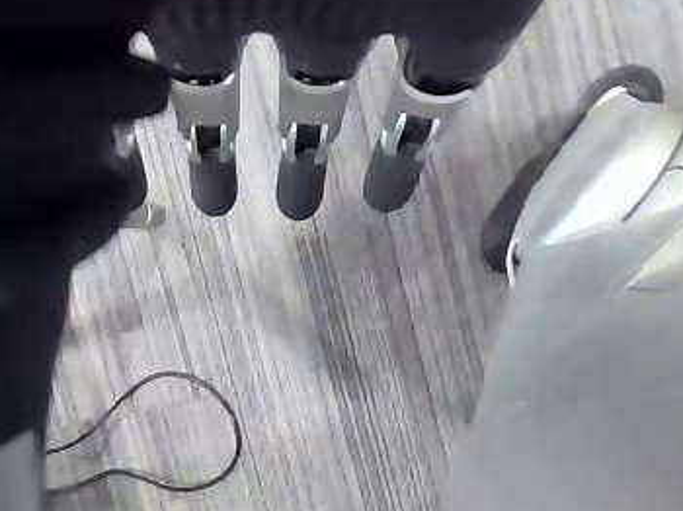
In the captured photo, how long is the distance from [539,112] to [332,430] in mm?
353

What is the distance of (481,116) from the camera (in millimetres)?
581

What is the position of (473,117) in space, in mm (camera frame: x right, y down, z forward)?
(112, -121, 581)

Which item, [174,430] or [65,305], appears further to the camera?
[174,430]

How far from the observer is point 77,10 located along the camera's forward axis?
0.05 metres

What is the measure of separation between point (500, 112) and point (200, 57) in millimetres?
516

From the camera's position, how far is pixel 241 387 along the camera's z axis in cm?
63.4

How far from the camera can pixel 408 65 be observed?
0.377 ft

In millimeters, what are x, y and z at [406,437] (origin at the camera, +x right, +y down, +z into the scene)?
(65, 183, 602)

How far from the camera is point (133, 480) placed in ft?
2.21

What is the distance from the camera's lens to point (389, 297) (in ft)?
1.97

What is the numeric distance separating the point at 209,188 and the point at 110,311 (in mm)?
535

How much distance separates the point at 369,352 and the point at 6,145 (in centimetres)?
57.1

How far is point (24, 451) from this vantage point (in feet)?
0.23

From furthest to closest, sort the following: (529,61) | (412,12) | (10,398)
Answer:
(529,61), (412,12), (10,398)

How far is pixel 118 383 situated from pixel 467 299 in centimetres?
40.3

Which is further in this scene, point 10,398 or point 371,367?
point 371,367

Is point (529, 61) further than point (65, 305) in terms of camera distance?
Yes

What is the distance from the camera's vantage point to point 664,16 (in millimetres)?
552

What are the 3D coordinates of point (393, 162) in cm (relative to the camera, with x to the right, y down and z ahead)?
(1.3, -2.5, 17.4)

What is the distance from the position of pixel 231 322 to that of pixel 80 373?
0.21 meters

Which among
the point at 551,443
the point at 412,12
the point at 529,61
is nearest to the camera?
the point at 412,12

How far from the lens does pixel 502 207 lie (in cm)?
58.1
